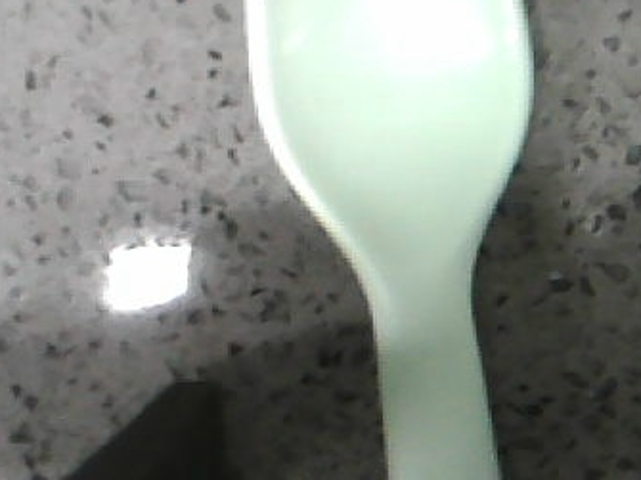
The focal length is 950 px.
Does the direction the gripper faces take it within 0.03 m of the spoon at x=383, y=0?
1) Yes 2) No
2)
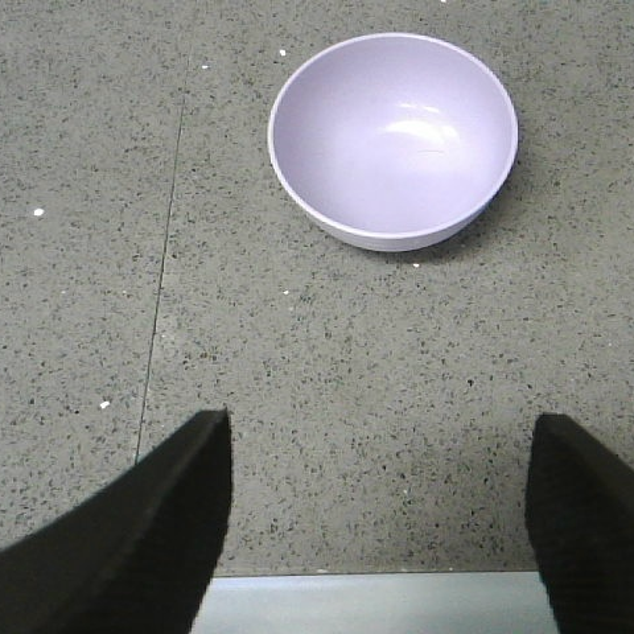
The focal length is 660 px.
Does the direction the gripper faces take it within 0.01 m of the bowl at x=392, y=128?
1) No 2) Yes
1)
